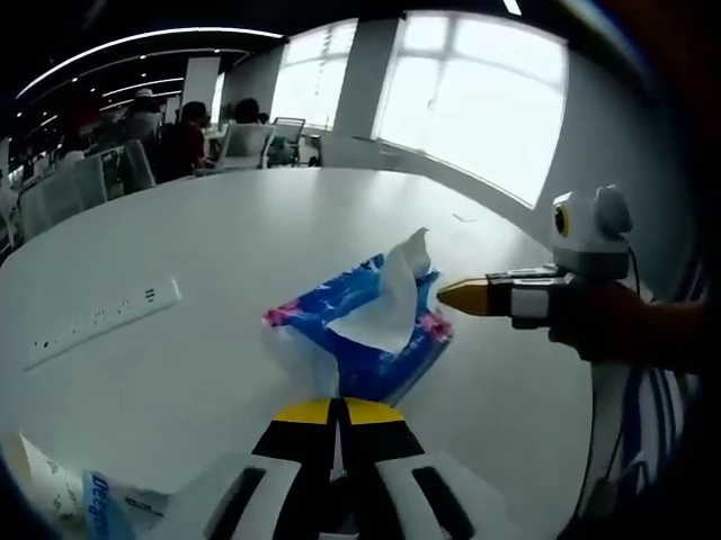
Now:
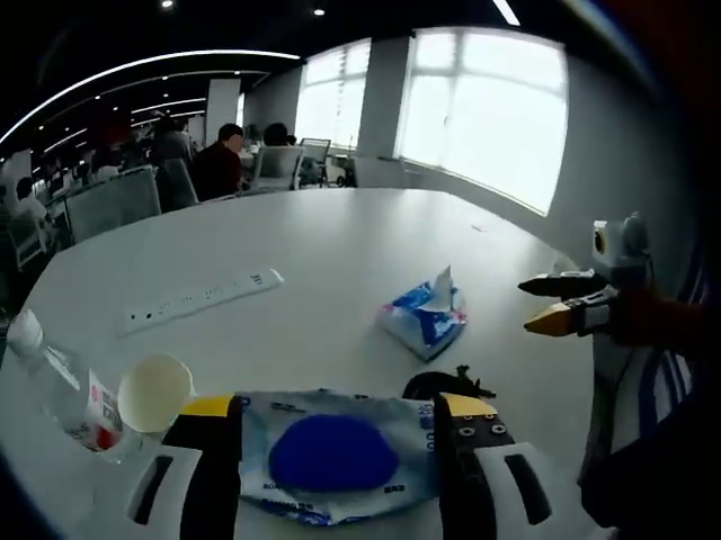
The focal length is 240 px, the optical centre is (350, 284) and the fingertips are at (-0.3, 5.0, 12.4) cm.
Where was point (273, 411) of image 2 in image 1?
[130, 508]
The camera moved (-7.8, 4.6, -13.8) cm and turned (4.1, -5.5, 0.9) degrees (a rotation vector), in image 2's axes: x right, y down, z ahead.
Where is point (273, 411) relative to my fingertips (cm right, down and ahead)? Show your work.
Match in image 1: (130, 508)
Lens distortion: too large to triangulate
Depth ~ 20.3 cm
Right of the camera ~ -7.6 cm
Down from the camera ~ 12.5 cm
From the fingertips = (right, down, depth) - fingertips = (-7.6, 12.5, 20.3) - (-0.3, 5.0, 12.4) = (-7.3, 7.5, 7.9) cm
Between the fingers? no
